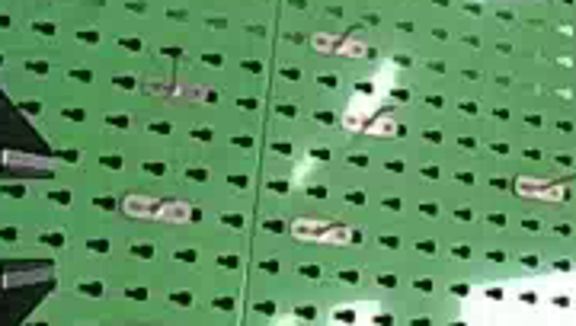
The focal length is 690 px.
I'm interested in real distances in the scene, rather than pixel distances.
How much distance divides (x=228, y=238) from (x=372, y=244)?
181 mm

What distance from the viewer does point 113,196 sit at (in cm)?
81.3

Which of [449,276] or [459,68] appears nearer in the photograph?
[449,276]

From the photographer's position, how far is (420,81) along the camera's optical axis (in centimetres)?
93.2

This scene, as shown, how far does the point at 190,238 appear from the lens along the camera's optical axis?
32.18 inches

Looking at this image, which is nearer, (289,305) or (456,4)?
(289,305)

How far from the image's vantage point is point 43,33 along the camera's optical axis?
863 millimetres

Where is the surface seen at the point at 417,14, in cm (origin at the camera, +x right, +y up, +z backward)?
(17.9, 20.3, -95.4)

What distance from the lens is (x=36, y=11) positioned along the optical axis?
2.791 ft

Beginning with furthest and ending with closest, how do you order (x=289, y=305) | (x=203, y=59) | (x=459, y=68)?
(x=459, y=68), (x=203, y=59), (x=289, y=305)

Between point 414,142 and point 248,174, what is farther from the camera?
point 414,142

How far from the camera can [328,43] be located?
91.7 centimetres

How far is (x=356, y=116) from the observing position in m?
0.90

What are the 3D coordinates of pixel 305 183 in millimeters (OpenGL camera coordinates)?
(23, -27, -862)

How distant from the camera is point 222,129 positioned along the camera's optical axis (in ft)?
2.82

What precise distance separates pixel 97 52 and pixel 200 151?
0.557ft

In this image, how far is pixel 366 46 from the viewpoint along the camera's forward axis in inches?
36.53

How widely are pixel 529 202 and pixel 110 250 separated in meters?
0.55

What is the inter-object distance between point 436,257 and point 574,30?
41.0 centimetres

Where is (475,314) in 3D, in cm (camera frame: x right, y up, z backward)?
(24.1, -19.6, -86.4)

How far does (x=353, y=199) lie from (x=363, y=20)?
0.24 metres

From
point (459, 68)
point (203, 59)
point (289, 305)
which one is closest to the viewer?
point (289, 305)

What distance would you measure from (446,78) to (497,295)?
0.30 meters
